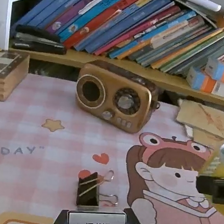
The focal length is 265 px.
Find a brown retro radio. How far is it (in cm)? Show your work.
Pixel: (116, 102)
Endpoints: (78, 76), (151, 113)
Apparent size = √((151 - 78)² + (113 - 76)²) = 82 px
Real size ≈ 13.6 cm
Distance = focal length × real size / apparent size = 265 × 13.6 / 82 = 44.0 cm
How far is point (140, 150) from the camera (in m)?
0.415
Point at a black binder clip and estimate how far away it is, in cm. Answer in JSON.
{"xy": [88, 192], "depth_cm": 31.2}
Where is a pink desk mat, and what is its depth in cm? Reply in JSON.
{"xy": [28, 162], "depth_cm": 34.0}
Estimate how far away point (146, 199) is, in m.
0.334
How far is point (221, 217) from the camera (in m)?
0.332
